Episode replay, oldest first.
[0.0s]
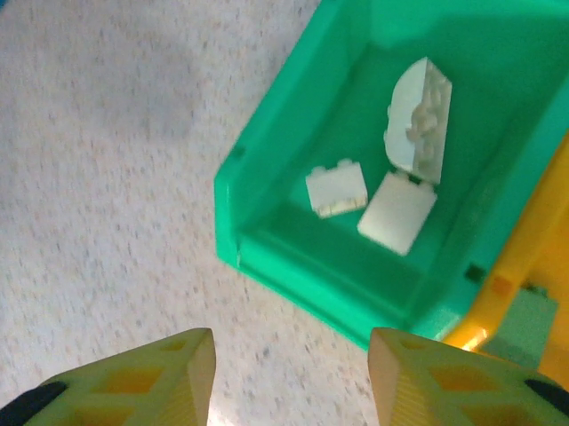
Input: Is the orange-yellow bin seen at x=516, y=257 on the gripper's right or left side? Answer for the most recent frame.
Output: Right.
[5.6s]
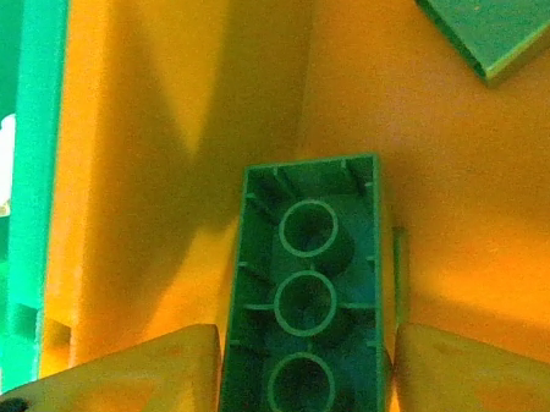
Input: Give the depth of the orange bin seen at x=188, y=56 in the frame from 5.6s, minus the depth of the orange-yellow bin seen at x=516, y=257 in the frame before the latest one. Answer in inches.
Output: -1.4 inches.
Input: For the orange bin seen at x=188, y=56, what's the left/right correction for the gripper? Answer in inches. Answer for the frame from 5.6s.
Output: 0.9 inches left.
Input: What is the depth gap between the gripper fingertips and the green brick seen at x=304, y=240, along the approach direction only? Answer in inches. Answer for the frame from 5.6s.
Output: 0.7 inches.
